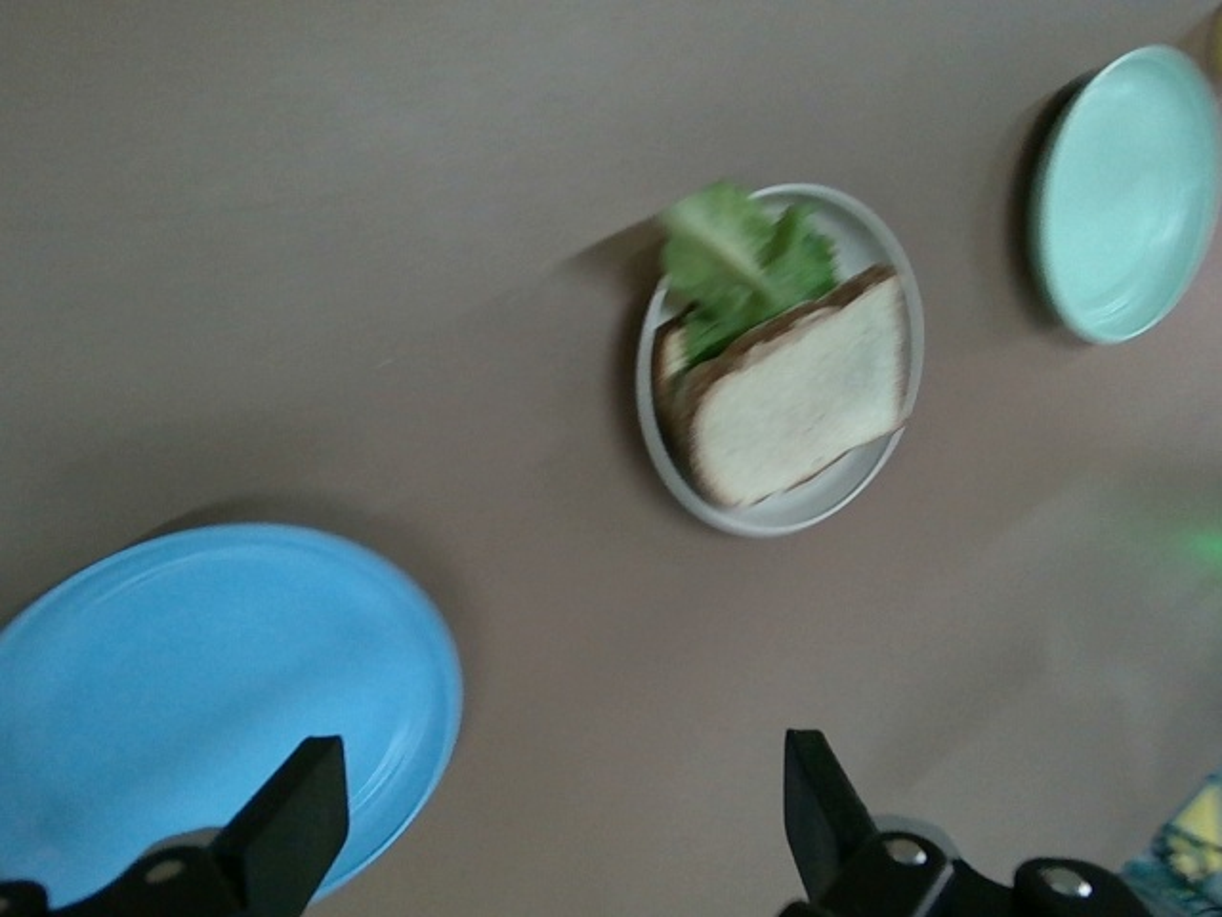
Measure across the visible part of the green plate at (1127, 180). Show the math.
True size: about 19.5 cm
Edge pixels: (1125, 56), (1125, 339)
Size in the image = 339 - 56 = 283 px
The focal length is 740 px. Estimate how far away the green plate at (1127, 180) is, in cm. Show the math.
Depth = focal length * true size / size in the image = 740 * 19.5 / 283 = 51.0 cm
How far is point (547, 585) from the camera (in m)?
0.414
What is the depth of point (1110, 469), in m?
0.622
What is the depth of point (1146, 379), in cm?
61.9
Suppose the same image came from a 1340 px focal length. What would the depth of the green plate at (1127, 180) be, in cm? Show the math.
Depth = focal length * true size / size in the image = 1340 * 19.5 / 283 = 92.3 cm
